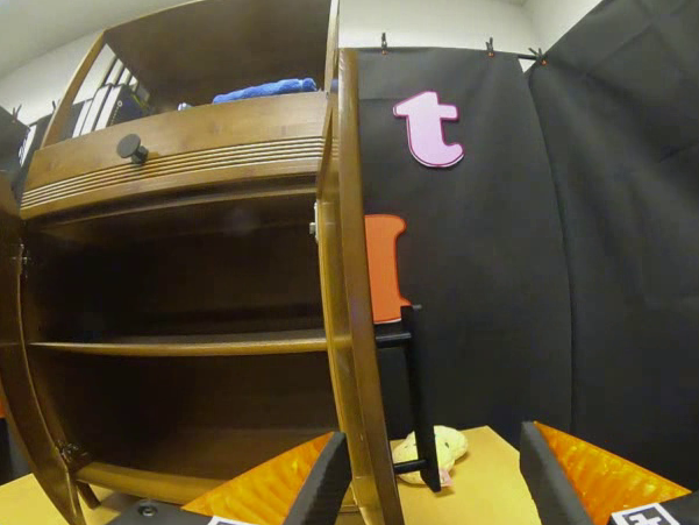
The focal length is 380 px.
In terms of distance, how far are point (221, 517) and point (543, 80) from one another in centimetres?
145.5

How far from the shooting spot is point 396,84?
1103 millimetres

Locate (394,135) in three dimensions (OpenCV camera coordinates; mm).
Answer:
(126, -440, 1071)

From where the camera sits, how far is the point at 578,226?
923mm

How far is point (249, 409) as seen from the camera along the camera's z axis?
2.556ft

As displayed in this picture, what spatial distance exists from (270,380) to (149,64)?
3.181ft

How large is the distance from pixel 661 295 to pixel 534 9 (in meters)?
2.514

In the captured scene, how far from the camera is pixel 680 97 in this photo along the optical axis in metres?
0.524

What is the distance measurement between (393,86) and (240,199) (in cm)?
86.4

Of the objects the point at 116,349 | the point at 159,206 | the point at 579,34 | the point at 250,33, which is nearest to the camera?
the point at 116,349

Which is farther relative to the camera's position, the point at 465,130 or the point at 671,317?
the point at 465,130

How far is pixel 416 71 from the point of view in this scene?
111.4cm

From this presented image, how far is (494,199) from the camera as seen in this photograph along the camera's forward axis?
1.024m

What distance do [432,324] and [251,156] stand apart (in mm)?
735

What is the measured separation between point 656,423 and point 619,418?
0.408ft

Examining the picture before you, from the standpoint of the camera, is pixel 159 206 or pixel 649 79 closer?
pixel 159 206

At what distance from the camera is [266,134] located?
49.1 centimetres

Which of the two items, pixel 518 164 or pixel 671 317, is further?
pixel 518 164

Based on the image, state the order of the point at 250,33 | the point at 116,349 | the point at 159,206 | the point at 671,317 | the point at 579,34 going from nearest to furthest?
the point at 116,349 < the point at 159,206 < the point at 671,317 < the point at 250,33 < the point at 579,34

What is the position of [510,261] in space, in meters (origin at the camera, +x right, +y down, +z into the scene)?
(0.458, -0.006, 0.994)

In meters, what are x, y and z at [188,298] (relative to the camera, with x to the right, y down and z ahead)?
(-0.372, 0.089, 0.797)

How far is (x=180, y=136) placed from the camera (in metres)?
0.491

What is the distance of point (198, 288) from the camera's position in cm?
79.9
